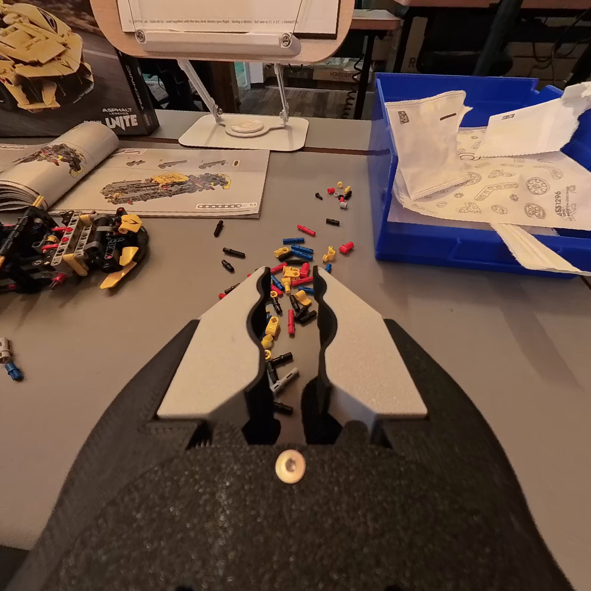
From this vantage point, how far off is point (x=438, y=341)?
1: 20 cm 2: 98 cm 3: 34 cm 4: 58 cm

1

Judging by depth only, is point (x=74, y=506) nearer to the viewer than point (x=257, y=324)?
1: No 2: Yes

2

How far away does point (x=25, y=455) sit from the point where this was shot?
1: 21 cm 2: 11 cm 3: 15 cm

3

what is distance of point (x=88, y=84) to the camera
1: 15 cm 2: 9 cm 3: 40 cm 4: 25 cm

3

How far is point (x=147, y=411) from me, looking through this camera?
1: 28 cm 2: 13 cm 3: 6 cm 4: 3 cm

3

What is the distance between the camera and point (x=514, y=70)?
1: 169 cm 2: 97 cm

1

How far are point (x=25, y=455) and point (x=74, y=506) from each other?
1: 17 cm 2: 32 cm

1

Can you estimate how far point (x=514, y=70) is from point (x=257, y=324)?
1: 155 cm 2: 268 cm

2

